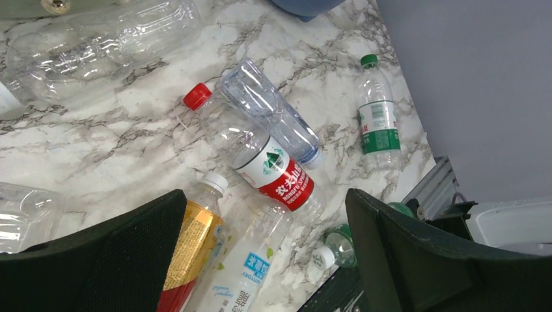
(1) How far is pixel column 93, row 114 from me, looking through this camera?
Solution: 0.291 metres, roughly.
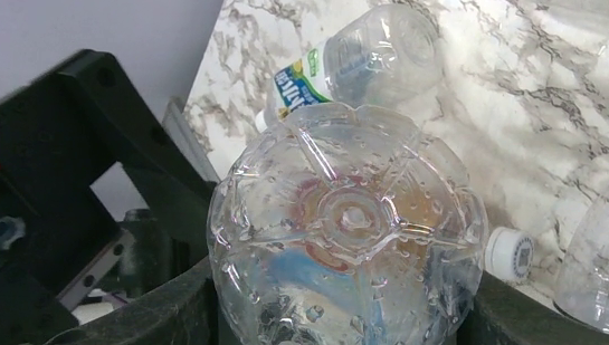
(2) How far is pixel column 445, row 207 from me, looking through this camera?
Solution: 0.108 metres, roughly.
